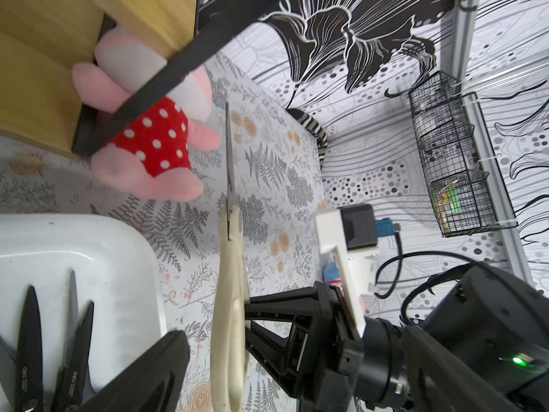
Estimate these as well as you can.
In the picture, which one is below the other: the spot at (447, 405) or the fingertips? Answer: the spot at (447, 405)
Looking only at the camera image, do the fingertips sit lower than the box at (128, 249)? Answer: yes
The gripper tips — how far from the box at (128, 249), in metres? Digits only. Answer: 0.177
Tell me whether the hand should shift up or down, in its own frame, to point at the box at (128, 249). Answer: down
